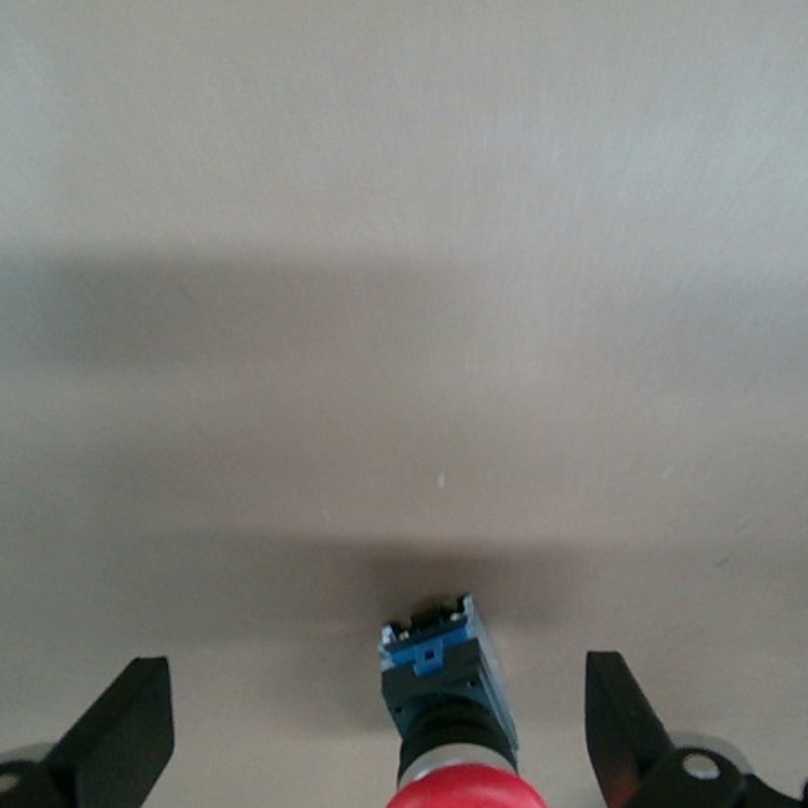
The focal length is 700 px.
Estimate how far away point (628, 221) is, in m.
0.19
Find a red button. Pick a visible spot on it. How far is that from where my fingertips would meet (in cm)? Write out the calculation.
Where the fingertips would meet: pixel (382, 670), depth ≈ 16.4 cm
Red button: pixel (460, 796), depth ≈ 15.1 cm
Forward = object depth - fingertip depth = 15.1 - 16.4 = -1.3 cm
Right of the fingertips ≈ 1.8 cm
Down from the fingertips ≈ 2.2 cm
Total distance = sqrt(forward^2 + right^2 + down^2) = sqrt((-1.3)^2 + 1.8^2 + 2.2^2) = 3.1 cm
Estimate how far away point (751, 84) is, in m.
0.19
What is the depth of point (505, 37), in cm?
18.1
